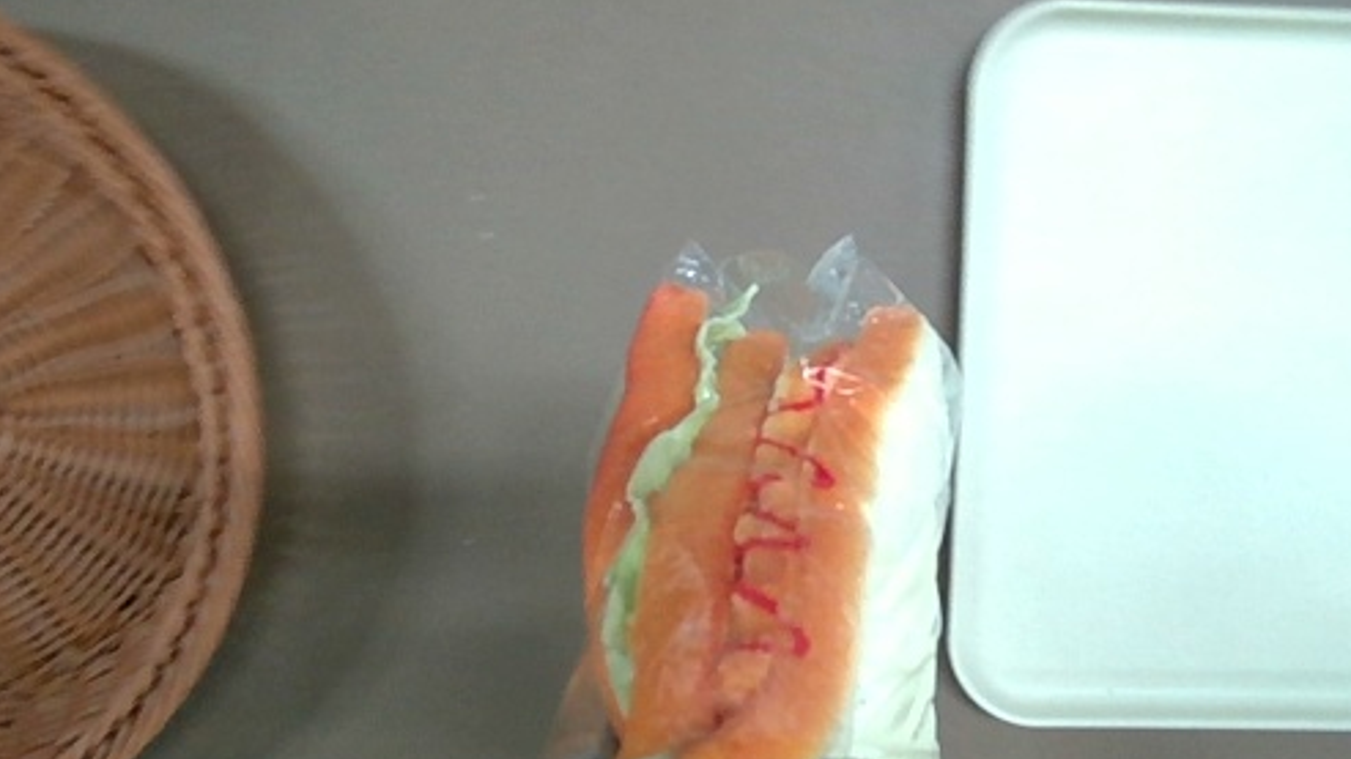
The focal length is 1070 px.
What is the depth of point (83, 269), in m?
0.367
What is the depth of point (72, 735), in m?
0.355
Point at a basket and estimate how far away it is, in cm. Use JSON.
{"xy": [50, 497], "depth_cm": 37.2}
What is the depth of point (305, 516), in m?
0.393
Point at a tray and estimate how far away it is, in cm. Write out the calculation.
Location: (1319, 363)
Endpoints: (1311, 729), (1324, 11)
Size in pixels = sqrt((1324 - 1311)^2 + (729 - 11)^2) = 718 px
Physical size: about 27.1 cm
Distance = focal length * physical size / size in pixels = 1070 * 27.1 / 718 = 40.4 cm
